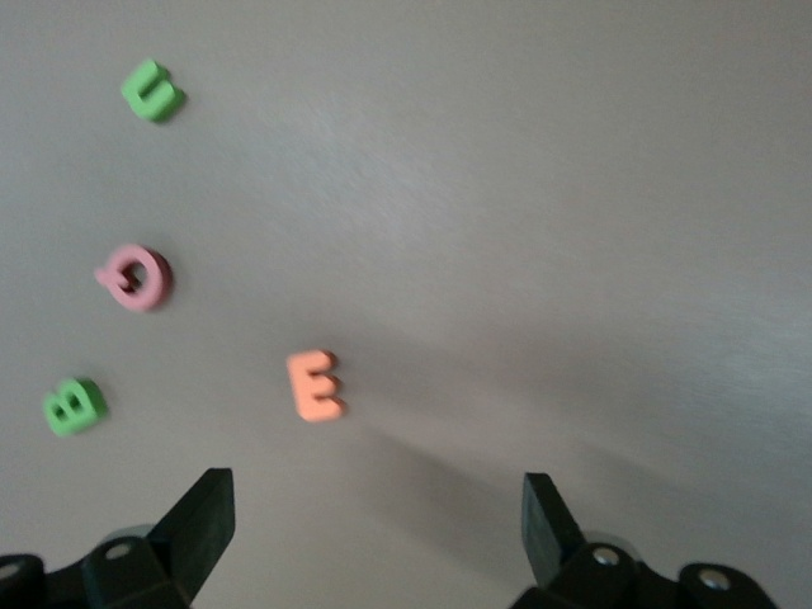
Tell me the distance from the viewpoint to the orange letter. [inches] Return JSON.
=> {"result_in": 9.2}
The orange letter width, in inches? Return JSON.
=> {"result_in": 0.9}
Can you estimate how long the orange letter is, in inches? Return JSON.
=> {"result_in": 1.3}
